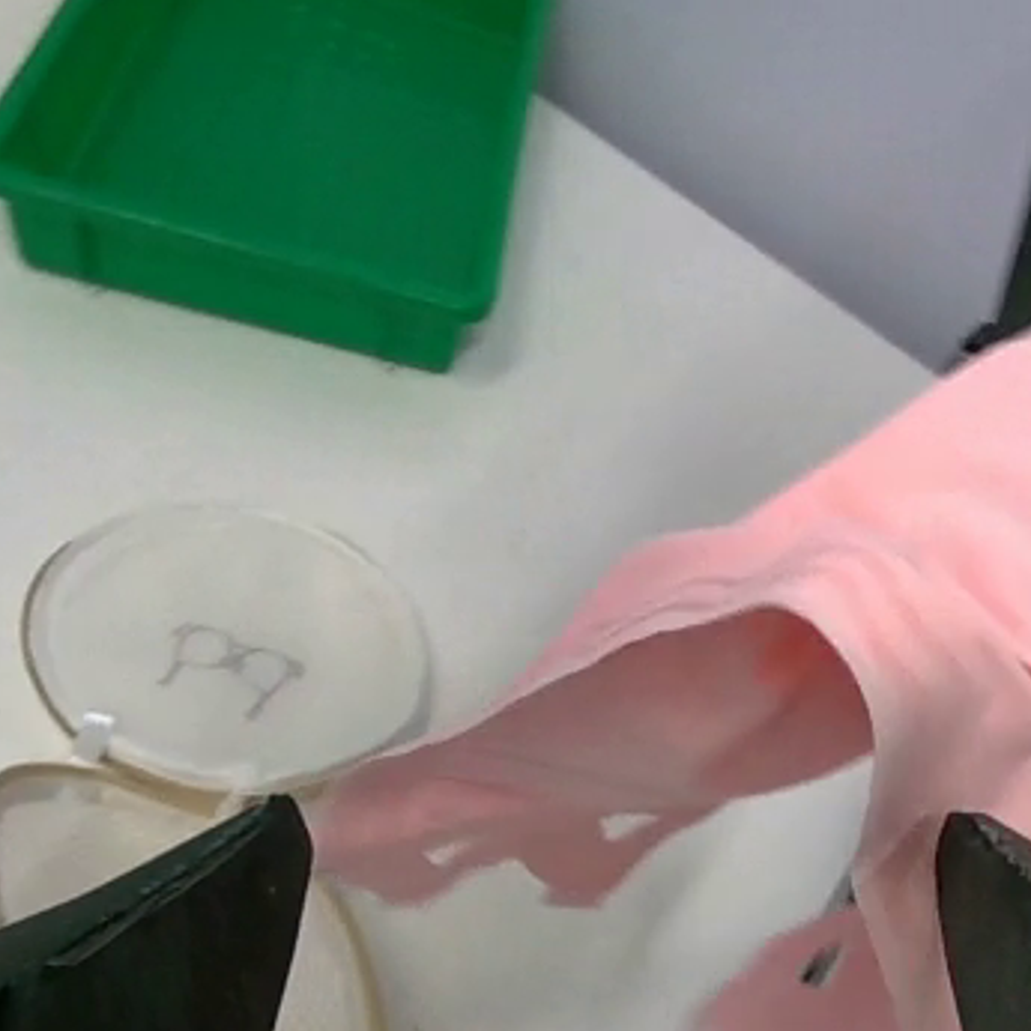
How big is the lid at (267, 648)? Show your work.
Physical size ≈ 16.4 cm
Edges: (25, 648), (425, 648)
Size in the image = 425 - 25 = 400 px
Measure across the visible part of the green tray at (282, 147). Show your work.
Physical size ≈ 24.6 cm
Edges: (17, 81), (516, 173)
Size in the image = √((516 - 17)² + (173 - 81)²) = 507 px
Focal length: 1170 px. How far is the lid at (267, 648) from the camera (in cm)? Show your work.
Distance from the camera = focal length × physical size / size in the image = 1170 × 16.4 / 400 = 48.0 cm
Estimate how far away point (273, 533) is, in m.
0.543
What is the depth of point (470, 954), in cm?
47.3
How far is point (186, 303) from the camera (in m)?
0.591
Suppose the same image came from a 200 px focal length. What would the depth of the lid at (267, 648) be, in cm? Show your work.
Distance from the camera = focal length × physical size / size in the image = 200 × 16.4 / 400 = 8.2 cm
